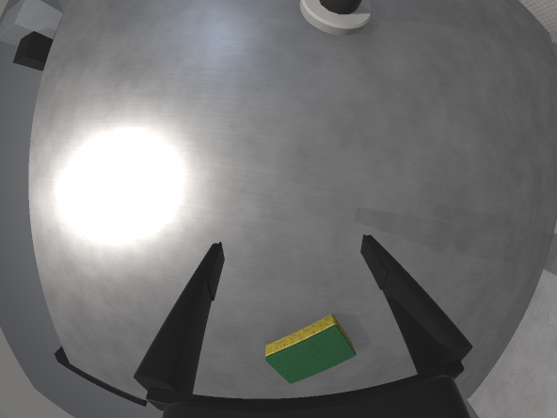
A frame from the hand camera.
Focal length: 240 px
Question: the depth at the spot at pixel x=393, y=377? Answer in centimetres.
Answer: Around 31.9 cm.

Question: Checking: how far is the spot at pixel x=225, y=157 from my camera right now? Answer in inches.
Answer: The depth is 9.9 in.

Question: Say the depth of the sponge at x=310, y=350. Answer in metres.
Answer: 0.265 m.

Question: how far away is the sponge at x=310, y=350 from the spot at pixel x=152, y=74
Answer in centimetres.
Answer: 40.4 cm

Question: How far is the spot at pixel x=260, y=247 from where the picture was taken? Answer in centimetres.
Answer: It's about 27.0 cm away.

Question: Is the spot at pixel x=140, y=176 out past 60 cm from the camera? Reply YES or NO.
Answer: NO

